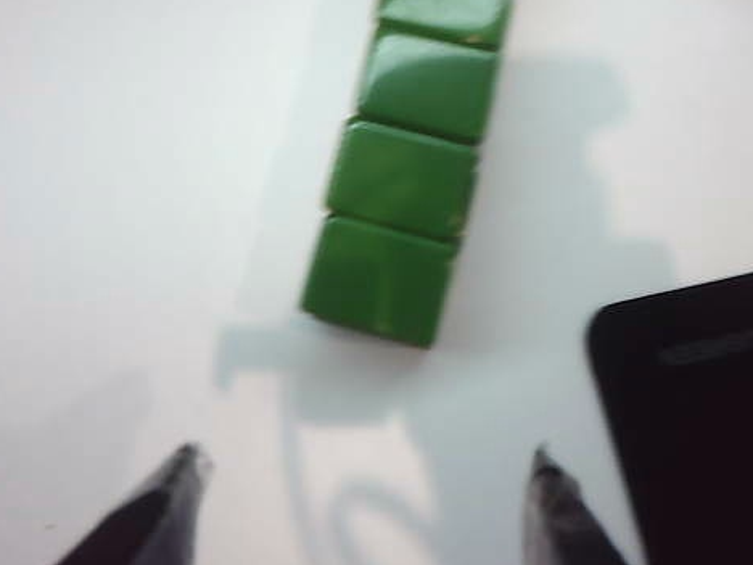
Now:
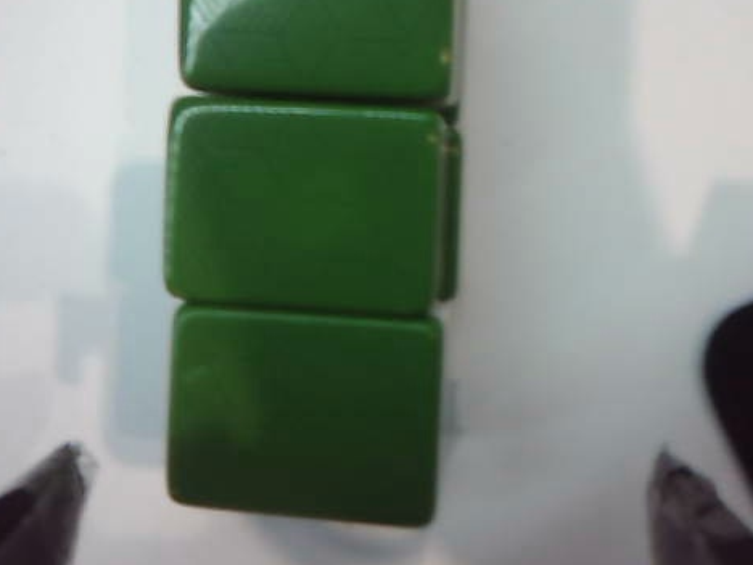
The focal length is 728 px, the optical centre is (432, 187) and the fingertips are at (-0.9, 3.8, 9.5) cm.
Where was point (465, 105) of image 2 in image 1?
[486, 165]
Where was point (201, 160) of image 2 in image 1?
[358, 146]
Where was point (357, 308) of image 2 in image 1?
[415, 231]
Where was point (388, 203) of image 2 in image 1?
[441, 184]
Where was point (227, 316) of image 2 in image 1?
[351, 223]
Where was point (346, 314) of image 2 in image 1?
[408, 234]
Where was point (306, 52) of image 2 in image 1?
[417, 108]
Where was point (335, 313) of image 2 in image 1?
[403, 232]
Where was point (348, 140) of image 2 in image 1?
[428, 152]
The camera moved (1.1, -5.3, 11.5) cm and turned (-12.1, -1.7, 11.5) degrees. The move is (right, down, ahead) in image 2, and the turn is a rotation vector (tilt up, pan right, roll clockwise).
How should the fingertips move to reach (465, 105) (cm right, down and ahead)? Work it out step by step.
Same point in image 1: (486, 165)
Lens distortion: small
Without the rotation = (486, 165) rotated by (12.1, 1.7, -11.5) degrees = (488, -5)
Parallax in y = -5 - 105 = -110 px
Pixels from centre = -5 - 187 = -192 px
Depth = (focal length * move down - pixels from centre * move ahead) / parallax = (728 * (-5.3) - (-192) * 11.5) / (-110) = (-3858.4 - (-2208)) / (-110) = -1650.4 / (-110) = 15.0 cm
Right of the camera = (x - centre x) * depth / focal length = (465 - 432) * 15.0 / 728 = 0.7 cm
Down from the camera = (y - centre y) * depth / focal length = (105 - 187) * 15.0 / 728 = -1.7 cm
From the fingertips = (right, down, depth) - fingertips = (0.7, -1.7, 15.0) - (-0.9, 3.8, 9.5) = (1.6, -5.5, 5.5) cm
Between the fingers? no
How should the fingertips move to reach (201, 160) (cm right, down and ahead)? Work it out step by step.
Same point in image 1: (358, 146)
Lens distortion: small
Without the rotation = (358, 146) rotated by (12.1, 1.7, -11.5) degrees = (355, 3)
Parallax in y = 3 - 160 = -157 px
Pixels from centre = 3 - 187 = -184 px
Depth = (focal length * move down - pixels from centre * move ahead) / parallax = (728 * (-5.3) - (-184) * 11.5) / (-157) = (-3858.4 - (-2116)) / (-157) = -1742.4 / (-157) = 11.1 cm
Right of the camera = (x - centre x) * depth / focal length = (201 - 432) * 11.1 / 728 = -3.5 cm
Down from the camera = (y - centre y) * depth / focal length = (160 - 187) * 11.1 / 728 = -0.4 cm
From the fingertips = (right, down, depth) - fingertips = (-3.5, -0.4, 11.1) - (-0.9, 3.8, 9.5) = (-2.6, -4.2, 1.6) cm
Between the fingers? no
